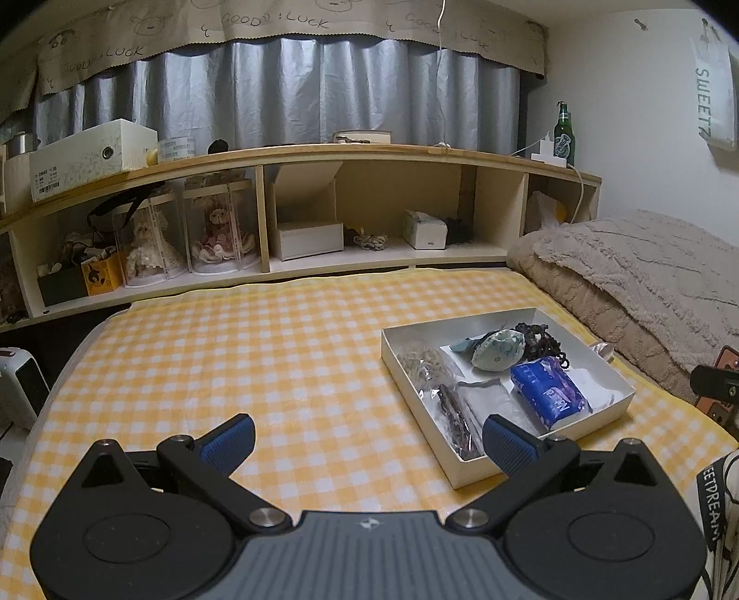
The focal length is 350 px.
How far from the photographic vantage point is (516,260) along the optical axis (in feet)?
2.822

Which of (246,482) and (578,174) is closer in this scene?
(246,482)

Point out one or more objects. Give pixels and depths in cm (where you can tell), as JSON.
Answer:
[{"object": "pale floral pouch", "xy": [499, 353], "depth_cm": 48.2}, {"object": "bag", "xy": [455, 425], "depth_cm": 40.3}, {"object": "shallow white box", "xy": [466, 471], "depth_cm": 32.5}, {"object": "clear white packet", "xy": [492, 402]}, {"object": "blue tissue pack", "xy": [549, 389], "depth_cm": 39.4}]

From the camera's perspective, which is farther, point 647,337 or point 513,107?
point 513,107

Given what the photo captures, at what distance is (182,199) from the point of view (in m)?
0.711

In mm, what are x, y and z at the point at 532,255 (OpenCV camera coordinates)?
(419, -206, 794)

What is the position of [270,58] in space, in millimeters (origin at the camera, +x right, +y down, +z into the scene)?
(-290, -826, 747)

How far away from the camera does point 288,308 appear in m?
0.667

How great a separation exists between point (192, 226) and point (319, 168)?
0.356 m

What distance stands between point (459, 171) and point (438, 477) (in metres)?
0.989

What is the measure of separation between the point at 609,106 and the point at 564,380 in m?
1.014

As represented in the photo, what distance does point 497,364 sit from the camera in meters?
0.490

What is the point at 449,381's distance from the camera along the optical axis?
467mm

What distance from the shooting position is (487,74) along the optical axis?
0.918 metres

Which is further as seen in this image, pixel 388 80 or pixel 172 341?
pixel 388 80

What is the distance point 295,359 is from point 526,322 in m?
0.432

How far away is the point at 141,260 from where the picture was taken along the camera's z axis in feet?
2.319

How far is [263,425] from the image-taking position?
417 millimetres
